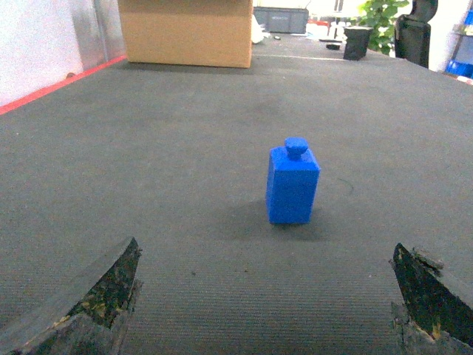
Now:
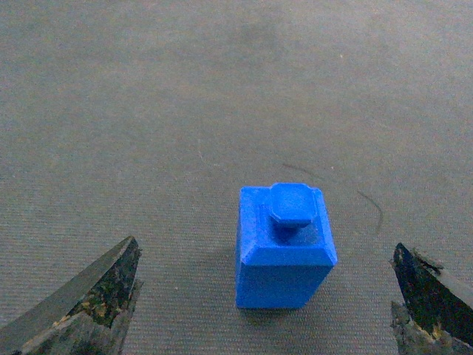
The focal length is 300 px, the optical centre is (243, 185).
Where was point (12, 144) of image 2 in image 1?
[122, 158]
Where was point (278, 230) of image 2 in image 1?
[291, 155]
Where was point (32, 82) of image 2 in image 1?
[123, 131]
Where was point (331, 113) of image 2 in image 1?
[318, 144]
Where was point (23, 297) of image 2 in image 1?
[149, 217]
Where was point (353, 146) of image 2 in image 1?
[333, 159]
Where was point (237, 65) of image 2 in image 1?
[253, 122]
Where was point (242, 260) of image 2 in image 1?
[274, 169]
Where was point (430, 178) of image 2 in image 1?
[383, 173]
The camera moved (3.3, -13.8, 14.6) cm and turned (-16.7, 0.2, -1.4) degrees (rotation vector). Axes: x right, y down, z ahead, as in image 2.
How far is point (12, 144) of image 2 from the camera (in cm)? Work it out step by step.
Match in image 1: (122, 158)
Lens distortion: small
Without the rotation = (122, 158) rotated by (16.7, -0.2, 1.4) degrees = (114, 61)
Shift in x = 114 − 12 = 102 px
Pixels from centre = 114 − 243 = -129 px
Depth = (focal length × move right − pixels from centre × move ahead) / shift = (300 × 3.3 − (-129) × 14.6) / 102 = (990 − (-1883.4)) / 102 = 2873.4 / 102 = 28.2 cm
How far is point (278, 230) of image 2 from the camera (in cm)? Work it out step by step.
Match in image 1: (291, 155)
Lens distortion: small
Without the rotation = (291, 155) rotated by (16.7, -0.2, 1.4) degrees = (295, 63)
Shift in y = 63 − 230 = -167 px
Pixels from centre = 63 − 185 = -122 px
Depth = (focal length × move down − pixels from centre × move ahead) / shift = (300 × (-13.8) − (-122) × 14.6) / (-167) = (-4140 − (-1781.2)) / (-167) = -2358.8 / (-167) = 14.1 cm
